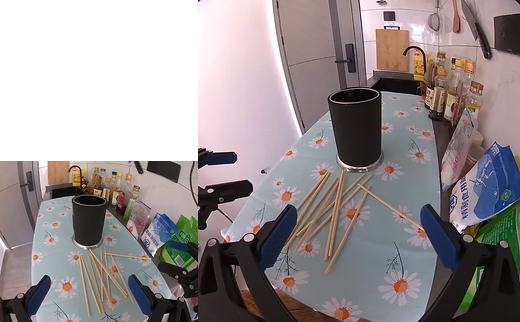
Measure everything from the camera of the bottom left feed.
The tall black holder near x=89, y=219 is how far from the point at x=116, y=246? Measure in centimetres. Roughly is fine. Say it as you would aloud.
sixteen centimetres
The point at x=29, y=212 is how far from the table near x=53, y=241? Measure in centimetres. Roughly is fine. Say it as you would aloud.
one hundred fourteen centimetres
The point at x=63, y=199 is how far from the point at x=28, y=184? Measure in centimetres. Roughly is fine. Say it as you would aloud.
sixty-nine centimetres
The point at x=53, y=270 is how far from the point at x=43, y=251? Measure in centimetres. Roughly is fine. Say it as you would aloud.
nine centimetres
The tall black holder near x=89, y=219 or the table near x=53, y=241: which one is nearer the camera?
the tall black holder
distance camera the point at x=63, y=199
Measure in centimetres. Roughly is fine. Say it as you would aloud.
sixty-six centimetres
